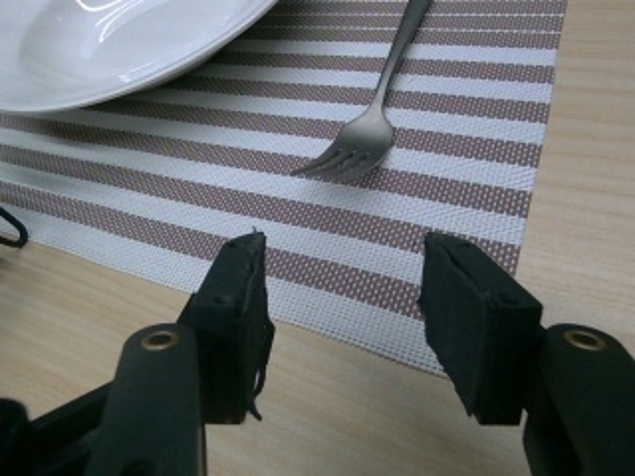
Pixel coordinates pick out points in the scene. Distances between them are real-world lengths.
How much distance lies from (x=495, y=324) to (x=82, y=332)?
0.490 feet

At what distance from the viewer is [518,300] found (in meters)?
0.070

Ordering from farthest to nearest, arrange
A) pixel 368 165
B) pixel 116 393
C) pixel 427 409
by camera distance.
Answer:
pixel 368 165, pixel 427 409, pixel 116 393

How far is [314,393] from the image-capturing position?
0.130 meters

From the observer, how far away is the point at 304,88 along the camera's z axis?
8.21 inches

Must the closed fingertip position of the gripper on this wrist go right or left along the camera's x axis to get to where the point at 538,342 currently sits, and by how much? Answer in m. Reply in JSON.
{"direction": "right", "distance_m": 0.030}

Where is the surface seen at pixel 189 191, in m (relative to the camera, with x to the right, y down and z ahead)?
(-0.056, -0.020, 0.187)

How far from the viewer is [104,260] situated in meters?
0.176

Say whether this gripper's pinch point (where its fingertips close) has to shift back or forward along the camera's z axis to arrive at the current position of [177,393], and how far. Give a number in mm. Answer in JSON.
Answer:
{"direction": "back", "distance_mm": 56}

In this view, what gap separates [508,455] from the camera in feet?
0.367

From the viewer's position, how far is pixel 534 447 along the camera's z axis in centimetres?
6.7

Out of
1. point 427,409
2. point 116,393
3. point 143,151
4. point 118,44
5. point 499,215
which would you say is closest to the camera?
point 116,393

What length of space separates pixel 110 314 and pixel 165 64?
4.16 inches

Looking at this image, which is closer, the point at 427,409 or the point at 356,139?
the point at 427,409

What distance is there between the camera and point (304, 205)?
0.557ft

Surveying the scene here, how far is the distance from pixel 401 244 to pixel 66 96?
6.48 inches

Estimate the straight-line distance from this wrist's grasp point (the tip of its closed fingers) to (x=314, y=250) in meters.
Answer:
0.045

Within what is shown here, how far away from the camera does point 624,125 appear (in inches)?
6.26

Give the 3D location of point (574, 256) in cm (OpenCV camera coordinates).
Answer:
(8.0, 0.6, 13.7)

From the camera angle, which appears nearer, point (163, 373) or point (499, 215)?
point (163, 373)

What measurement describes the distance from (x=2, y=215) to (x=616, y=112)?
0.821 feet

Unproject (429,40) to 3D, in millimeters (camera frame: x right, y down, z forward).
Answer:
(54, -95, 209)

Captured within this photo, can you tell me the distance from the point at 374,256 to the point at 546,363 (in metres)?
0.088

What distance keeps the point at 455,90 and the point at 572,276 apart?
0.094 meters

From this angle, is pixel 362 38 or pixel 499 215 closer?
pixel 499 215

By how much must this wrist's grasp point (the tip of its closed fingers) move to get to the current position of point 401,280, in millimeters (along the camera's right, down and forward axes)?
(22, 8, 31)

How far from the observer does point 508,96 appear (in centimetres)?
17.8
